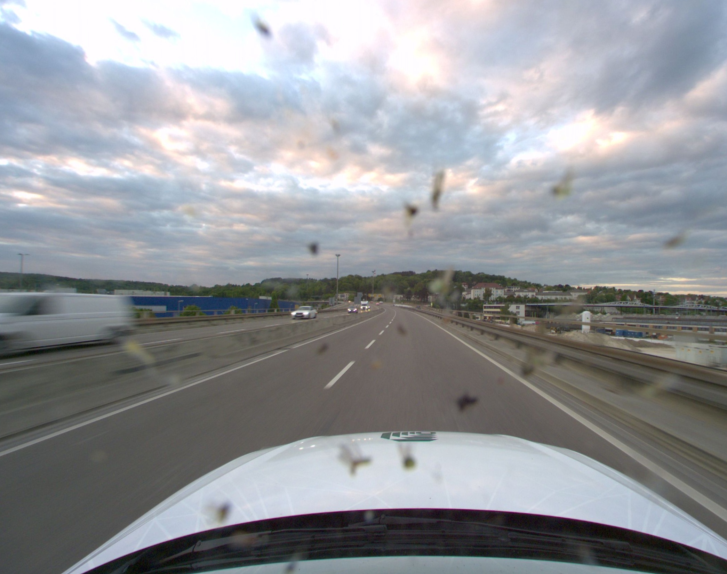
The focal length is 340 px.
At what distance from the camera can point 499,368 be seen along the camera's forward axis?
294 inches

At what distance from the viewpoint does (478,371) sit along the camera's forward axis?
7297 mm

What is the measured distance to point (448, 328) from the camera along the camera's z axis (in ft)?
69.5

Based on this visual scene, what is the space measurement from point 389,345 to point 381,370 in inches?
203

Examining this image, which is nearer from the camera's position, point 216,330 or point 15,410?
point 15,410

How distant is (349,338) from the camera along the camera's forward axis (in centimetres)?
1629

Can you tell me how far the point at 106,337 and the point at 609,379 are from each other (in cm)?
1594

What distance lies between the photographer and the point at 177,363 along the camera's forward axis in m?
8.62

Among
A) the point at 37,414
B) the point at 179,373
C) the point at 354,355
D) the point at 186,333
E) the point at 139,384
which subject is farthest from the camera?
the point at 186,333

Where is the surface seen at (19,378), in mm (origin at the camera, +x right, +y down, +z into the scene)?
(-4877, 1320, 5443)

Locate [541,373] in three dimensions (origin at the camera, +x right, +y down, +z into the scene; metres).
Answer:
(3.68, 1.75, 6.48)

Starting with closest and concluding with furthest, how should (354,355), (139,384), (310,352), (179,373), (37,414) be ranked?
(37,414) < (139,384) < (179,373) < (354,355) < (310,352)

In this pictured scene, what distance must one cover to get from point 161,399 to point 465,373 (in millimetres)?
5688

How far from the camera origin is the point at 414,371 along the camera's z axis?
7536mm

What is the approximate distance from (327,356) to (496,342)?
18.8ft

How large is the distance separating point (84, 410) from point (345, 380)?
404 cm

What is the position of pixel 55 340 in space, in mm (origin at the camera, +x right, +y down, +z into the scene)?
(-9621, 1711, 11920)

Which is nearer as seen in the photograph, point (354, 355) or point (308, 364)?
point (308, 364)

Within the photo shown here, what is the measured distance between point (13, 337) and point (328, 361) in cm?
914

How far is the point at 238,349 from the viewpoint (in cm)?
1148

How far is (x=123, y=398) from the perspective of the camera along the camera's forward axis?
20.3ft

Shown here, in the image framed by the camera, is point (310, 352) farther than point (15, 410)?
Yes

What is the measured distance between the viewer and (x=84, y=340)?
42.0ft
